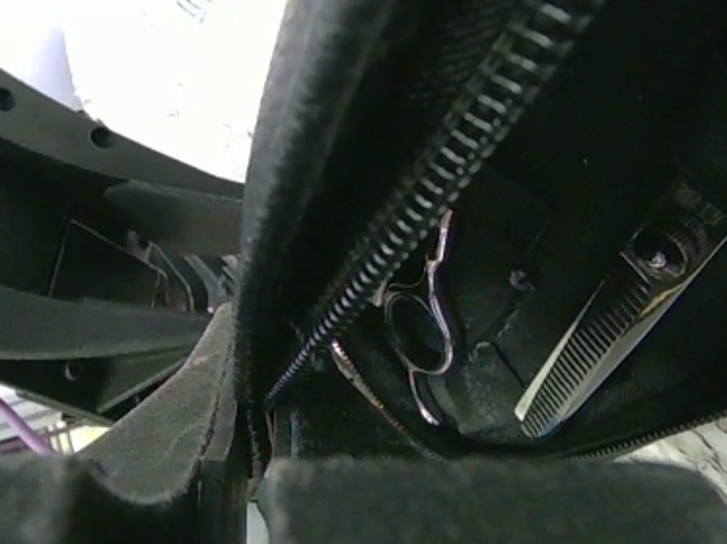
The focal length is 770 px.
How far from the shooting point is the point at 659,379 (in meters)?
0.14

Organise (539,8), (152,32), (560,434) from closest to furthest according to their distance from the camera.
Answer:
(539,8), (560,434), (152,32)

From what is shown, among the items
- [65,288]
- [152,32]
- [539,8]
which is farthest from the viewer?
[152,32]

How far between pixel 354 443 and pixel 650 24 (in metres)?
0.08

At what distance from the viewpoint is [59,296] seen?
0.717ft

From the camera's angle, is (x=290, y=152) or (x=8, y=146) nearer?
(x=290, y=152)

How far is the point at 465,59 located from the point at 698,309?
0.243 ft

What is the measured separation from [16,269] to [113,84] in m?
0.34

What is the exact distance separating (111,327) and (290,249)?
133 mm

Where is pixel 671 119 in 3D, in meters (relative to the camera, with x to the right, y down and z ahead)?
(0.047, -0.024, 0.120)

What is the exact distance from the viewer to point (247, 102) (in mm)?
299

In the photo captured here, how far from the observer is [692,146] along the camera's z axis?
11.9 centimetres

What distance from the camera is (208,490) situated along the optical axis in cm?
6.3

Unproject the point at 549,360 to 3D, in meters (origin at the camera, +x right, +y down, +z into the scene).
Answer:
(0.037, 0.017, 0.157)

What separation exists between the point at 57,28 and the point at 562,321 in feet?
2.19

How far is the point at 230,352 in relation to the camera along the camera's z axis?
0.11m

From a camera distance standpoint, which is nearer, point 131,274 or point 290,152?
point 290,152

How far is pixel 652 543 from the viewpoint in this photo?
0.03 m

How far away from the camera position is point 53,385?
0.730 feet

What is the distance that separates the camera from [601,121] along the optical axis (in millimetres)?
126

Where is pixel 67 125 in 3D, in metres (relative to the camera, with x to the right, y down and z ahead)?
(-0.089, -0.044, 0.221)

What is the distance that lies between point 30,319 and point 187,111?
7.86 inches

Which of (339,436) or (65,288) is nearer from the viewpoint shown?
(339,436)
